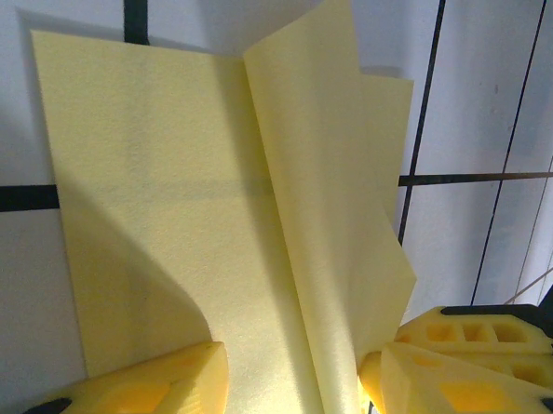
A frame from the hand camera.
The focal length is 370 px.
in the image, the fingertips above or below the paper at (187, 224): Below
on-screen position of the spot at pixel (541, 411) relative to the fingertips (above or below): Below
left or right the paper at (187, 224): Left
